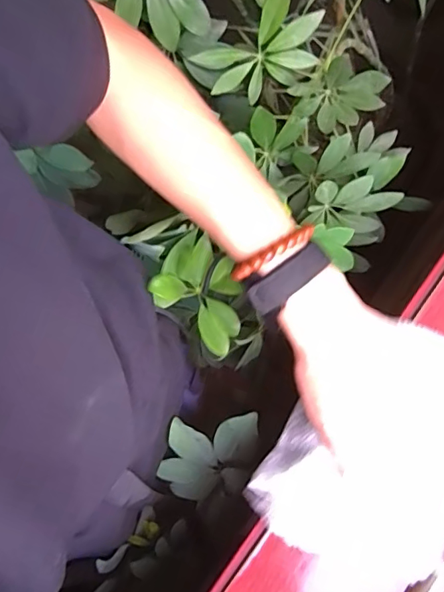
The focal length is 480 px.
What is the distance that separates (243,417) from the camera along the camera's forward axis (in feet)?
1.55

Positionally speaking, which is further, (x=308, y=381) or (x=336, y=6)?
(x=336, y=6)

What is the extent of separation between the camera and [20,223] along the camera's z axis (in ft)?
0.87

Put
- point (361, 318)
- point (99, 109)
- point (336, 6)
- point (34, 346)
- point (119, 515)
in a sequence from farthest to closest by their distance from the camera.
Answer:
point (336, 6) > point (119, 515) > point (361, 318) > point (99, 109) > point (34, 346)

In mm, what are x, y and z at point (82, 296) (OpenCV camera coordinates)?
(-90, 2, 324)

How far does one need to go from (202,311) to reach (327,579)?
26.0cm

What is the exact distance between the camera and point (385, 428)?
1.238ft

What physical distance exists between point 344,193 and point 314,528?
0.31 m

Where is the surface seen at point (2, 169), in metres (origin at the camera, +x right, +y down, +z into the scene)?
(-0.108, -0.061, 0.253)

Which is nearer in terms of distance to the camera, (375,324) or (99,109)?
(99,109)

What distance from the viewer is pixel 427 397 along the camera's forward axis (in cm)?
37.9

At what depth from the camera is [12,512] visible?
0.925 feet

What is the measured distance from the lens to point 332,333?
370 mm

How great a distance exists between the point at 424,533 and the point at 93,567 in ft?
1.27

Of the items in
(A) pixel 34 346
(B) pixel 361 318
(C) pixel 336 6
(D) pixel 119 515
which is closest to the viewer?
(A) pixel 34 346

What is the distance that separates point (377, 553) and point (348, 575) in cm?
2.7

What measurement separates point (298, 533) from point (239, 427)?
5.23 inches

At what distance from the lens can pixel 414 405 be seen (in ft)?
1.24

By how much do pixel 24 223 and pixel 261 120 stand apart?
0.29 metres

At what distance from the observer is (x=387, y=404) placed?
38.2cm

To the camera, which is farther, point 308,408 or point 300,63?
point 300,63

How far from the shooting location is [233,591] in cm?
35.8

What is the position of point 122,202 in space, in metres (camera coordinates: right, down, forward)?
(-0.131, -0.122, 0.670)
